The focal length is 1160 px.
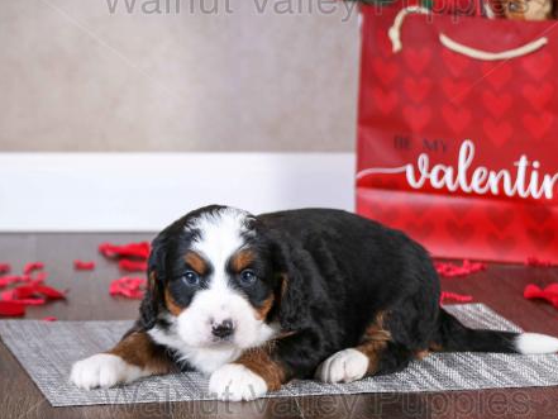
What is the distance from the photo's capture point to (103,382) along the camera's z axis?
7.13 feet

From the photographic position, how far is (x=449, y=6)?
3298 mm

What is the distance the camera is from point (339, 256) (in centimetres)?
238

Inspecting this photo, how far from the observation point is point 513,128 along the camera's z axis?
3268 millimetres

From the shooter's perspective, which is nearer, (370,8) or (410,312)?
(410,312)

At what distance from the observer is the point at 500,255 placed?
3.36 meters

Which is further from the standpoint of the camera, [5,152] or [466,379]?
[5,152]

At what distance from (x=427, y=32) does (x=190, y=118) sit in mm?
894

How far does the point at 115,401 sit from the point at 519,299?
1252mm

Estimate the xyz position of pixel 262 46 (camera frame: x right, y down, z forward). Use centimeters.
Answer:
(-5, -53, 376)

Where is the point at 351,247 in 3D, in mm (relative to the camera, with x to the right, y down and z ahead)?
(150, 79, 2415)

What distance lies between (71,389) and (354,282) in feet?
1.95

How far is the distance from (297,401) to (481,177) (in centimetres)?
138

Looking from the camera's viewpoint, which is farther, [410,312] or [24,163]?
[24,163]

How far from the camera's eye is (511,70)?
10.6 feet

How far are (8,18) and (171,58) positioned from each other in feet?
1.72

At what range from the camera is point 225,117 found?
12.5 ft

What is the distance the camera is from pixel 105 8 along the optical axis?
3686 millimetres

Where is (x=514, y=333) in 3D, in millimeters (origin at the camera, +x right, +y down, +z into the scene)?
(500, 263, 2452)

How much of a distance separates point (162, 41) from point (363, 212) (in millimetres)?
882

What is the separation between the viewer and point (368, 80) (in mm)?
3377
